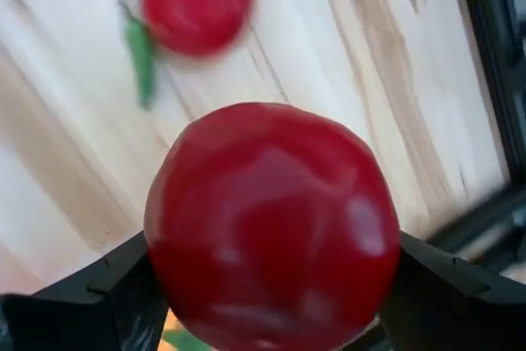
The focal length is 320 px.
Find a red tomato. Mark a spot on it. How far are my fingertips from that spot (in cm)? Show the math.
Where the fingertips would meet: at (267, 231), depth ~ 10.9 cm
Red tomato: at (271, 223), depth ~ 6.6 cm
Ahead = object depth - fingertip depth = 6.6 - 10.9 = -4.3 cm
Right of the fingertips ~ -0.3 cm
Down from the fingertips ~ -0.9 cm
Total distance = sqrt(ahead**2 + right**2 + down**2) = sqrt((-4.3)**2 + (-0.3)**2 + (-0.9)**2) = 4.4 cm
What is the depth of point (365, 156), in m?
0.07
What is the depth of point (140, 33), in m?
0.20
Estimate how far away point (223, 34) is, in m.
0.18
